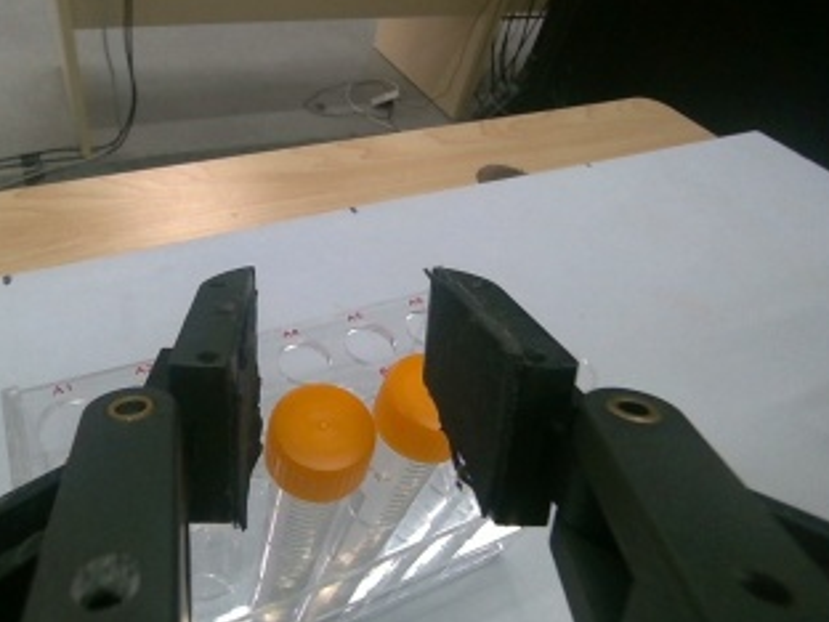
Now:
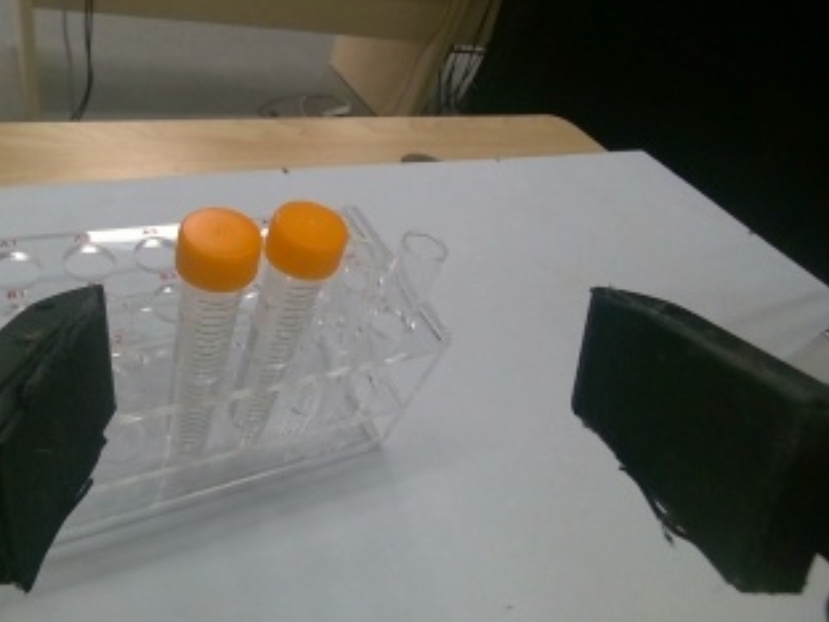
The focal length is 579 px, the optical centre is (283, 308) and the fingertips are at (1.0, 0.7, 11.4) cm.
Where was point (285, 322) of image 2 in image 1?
[398, 494]
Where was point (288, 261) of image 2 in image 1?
[402, 438]
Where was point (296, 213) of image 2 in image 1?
[407, 376]
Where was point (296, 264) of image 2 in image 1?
[411, 442]
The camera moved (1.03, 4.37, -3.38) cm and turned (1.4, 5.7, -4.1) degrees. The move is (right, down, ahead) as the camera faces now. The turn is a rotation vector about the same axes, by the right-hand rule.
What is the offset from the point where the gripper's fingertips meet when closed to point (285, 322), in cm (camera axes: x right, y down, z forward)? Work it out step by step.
Match in image 1: (398, 494)
Lens distortion: small
With the camera's turn undone = (398, 494) rotated by (-1.4, -5.7, 4.1) degrees = (326, 513)
Parallax in y = 513 − 322 = 191 px
Pixels from centre = 513 − 308 = 205 px
Depth = (focal length × move down − pixels from centre × move ahead) ÷ parallax = (579 × 4.37 − 205 × (-3.38)) ÷ 191 = (2530.23 − (-692.9)) ÷ 191 = 3223.13 ÷ 191 = 16.9 cm
Right of the camera = (x − centre x) × depth ÷ focal length = (285 − 283) × 16.9 ÷ 579 = 0.1 cm
Down from the camera = (y − centre y) × depth ÷ focal length = (322 − 308) × 16.9 ÷ 579 = 0.4 cm
From the fingertips = (right, down, depth) − fingertips = (0.1, 0.4, 16.9) − (1.0, 0.7, 11.4) = (-0.9, -0.3, 5.5) cm
Between the fingers? no
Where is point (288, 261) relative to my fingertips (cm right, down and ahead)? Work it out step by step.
Match in image 1: (402, 438)
Lens distortion: small
With the camera's turn undone = (402, 438) rotated by (-1.4, -5.7, 4.1) degrees = (334, 457)
Parallax in y = 457 − 261 = 196 px
Pixels from centre = 457 − 308 = 149 px
Depth = (focal length × move down − pixels from centre × move ahead) ÷ parallax = (579 × 4.37 − 149 × (-3.38)) ÷ 196 = (2530.23 − (-503.62)) ÷ 196 = 3033.85 ÷ 196 = 15.5 cm
Right of the camera = (x − centre x) × depth ÷ focal length = (288 − 283) × 15.5 ÷ 579 = 0.1 cm
Down from the camera = (y − centre y) × depth ÷ focal length = (261 − 308) × 15.5 ÷ 579 = -1.3 cm
From the fingertips = (right, down, depth) − fingertips = (0.1, -1.3, 15.5) − (1.0, 0.7, 11.4) = (-0.9, -2.0, 4.1) cm
Between the fingers? no
